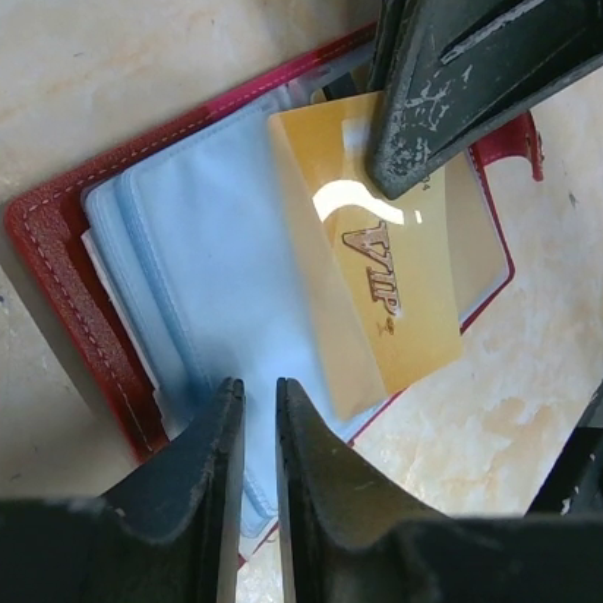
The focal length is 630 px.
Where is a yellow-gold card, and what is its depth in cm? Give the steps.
Location: (387, 249)
Edges: (343, 100), (412, 380)
Apparent size = √((412 − 343)² + (380 − 100)²) = 288 px
Real size ≈ 8.4 cm
Distance from the camera = focal length × real size / apparent size = 630 × 8.4 / 288 = 18.4 cm
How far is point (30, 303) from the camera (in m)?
0.131
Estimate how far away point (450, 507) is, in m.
0.222
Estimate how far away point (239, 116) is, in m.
0.153
